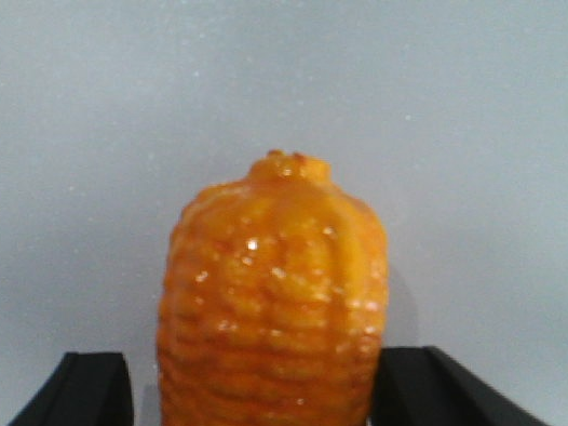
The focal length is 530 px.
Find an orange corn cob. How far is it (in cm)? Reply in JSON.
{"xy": [272, 307], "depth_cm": 8.8}
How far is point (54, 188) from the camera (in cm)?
14.2
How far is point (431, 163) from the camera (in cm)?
12.6
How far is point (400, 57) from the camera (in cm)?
12.5
